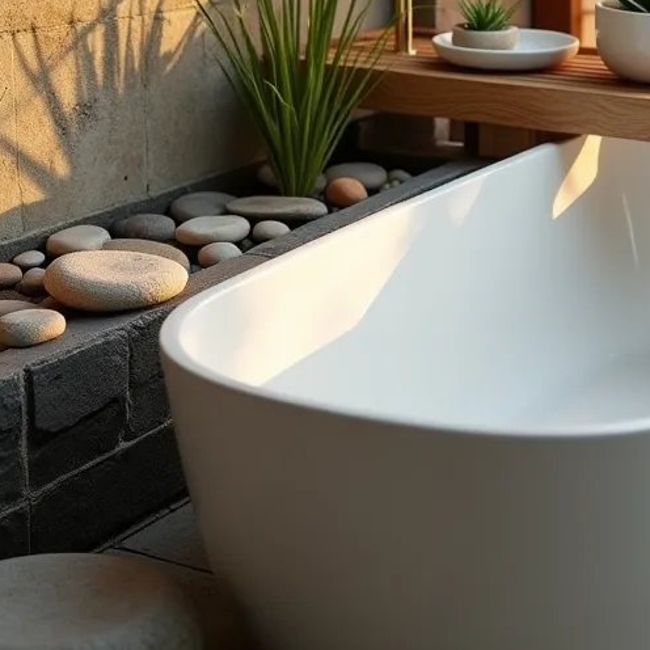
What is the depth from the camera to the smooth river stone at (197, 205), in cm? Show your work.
Opposite edges: (168, 213), (234, 198)
Physical span across the line of sight: about 14.2 cm
Span in pixels = sqrt((234 - 168)^2 + (213 - 198)^2) = 68 px
Focal length: about 1720 px
Distance = focal length * physical span / span in pixels = 1720 * 14.2 / 68 = 359.2 cm
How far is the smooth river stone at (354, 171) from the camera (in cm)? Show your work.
Opposite edges: (329, 167), (386, 182)
Physical span across the line of sight: about 13.3 cm
Span in pixels = sqrt((386 - 329)^2 + (182 - 167)^2) = 59 px
Distance = focal length * physical span / span in pixels = 1720 * 13.3 / 59 = 387.7 cm
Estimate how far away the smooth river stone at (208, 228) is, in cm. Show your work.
Opposite edges: (175, 234), (250, 226)
Physical span across the line of sight: about 14.9 cm
Span in pixels = sqrt((250 - 175)^2 + (234 - 226)^2) = 75 px
Distance = focal length * physical span / span in pixels = 1720 * 14.9 / 75 = 341.7 cm
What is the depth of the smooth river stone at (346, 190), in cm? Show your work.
Opposite edges: (324, 193), (368, 193)
Physical span across the line of sight: about 9.3 cm
Span in pixels = 368 - 324 = 44 px
Distance = focal length * physical span / span in pixels = 1720 * 9.3 / 44 = 363.5 cm
